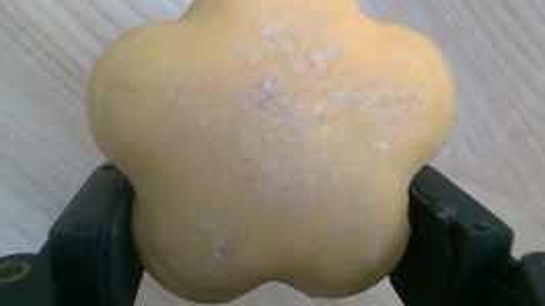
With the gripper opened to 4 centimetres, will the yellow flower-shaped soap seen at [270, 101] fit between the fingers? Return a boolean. false
